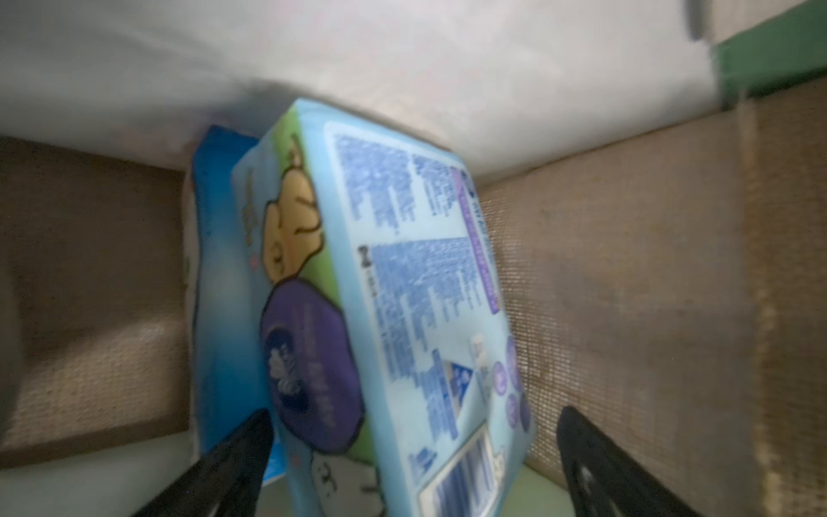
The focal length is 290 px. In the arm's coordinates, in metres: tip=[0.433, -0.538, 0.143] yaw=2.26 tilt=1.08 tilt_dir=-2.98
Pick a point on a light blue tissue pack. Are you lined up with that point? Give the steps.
Light blue tissue pack: at (389, 352)
Where the gripper would land if it went straight down: (413, 422)
Offset right in the picture ≈ -0.017 m
Offset up in the picture ≈ 0.018 m
Picture right, in the arm's axes = (cos(yaw), sin(yaw)) = (cos(2.26), sin(2.26)) = (-0.636, 0.772)
Picture up, in the arm's axes = (-sin(yaw), cos(yaw)) = (-0.772, -0.636)
Move = offset right × picture right + offset up × picture up = -0.017 × (-0.636, 0.772) + 0.018 × (-0.772, -0.636) = (-0.003, -0.025) m
Goal = tip + move = (0.433, -0.538) + (-0.003, -0.025) = (0.430, -0.563) m
Length of the move = √((-0.003)² + (-0.025)²) = 0.025 m
Lined up (within 0.02 m)? 0.025 ≥ 0.02, so no
